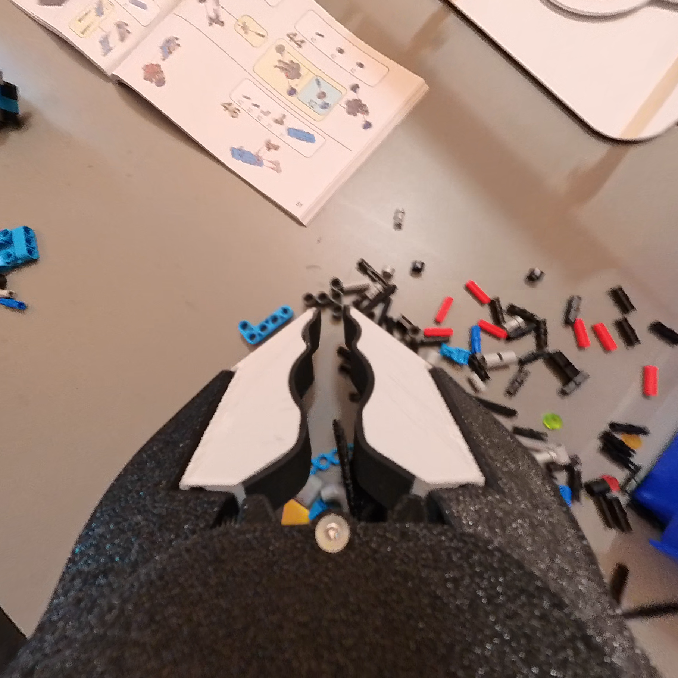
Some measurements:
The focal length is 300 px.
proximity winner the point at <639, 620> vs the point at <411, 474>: the point at <411, 474>
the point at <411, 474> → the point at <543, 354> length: 14.0 cm
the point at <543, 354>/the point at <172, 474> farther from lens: the point at <543, 354>
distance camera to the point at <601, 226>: 17.9 cm
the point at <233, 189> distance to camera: 19.7 cm
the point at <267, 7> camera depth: 20.3 cm
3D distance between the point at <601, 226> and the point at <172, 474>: 24.2 cm
